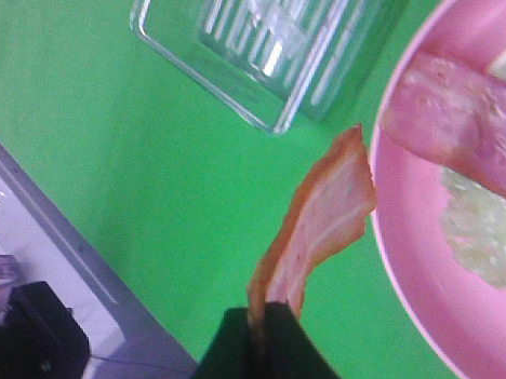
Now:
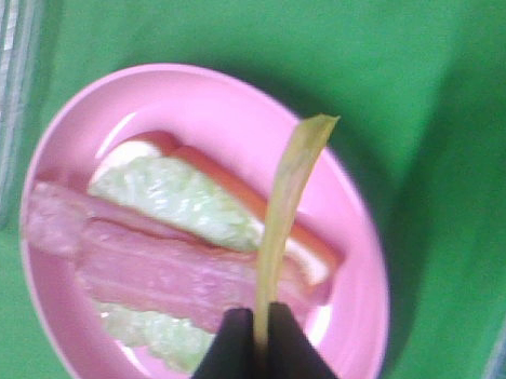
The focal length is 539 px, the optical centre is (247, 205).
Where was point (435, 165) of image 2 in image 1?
out of view
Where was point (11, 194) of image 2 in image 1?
[344, 81]
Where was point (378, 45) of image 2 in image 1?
out of view
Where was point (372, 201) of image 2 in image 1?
out of view
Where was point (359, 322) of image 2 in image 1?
out of view
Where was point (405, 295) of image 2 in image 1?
out of view
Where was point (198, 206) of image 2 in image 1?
out of view
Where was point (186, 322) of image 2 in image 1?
out of view
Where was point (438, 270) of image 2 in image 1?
out of view
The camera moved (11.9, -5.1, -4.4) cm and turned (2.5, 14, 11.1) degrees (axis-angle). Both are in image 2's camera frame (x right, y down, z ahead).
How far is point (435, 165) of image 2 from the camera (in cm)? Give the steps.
In image 1: out of view, so can't triangulate
Estimated depth ≈ 24.4 cm
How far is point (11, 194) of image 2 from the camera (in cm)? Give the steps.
In image 1: (344, 81)
Lens distortion: small
With the camera's turn undone = (344, 81) rotated by (-2.5, -14, -11.1) degrees = (189, 103)
Parallax in x = 189 - 11 = 178 px
Pixels from centre = 189 - 247 = -58 px
Depth = (focal length · move right - pixels from centre · move ahead) / parallax = (539 · 11.9 - (-58) · (-4.4)) / 178 = (6414.1 - 255.2) / 178 = 6158.9 / 178 = 34.6 cm
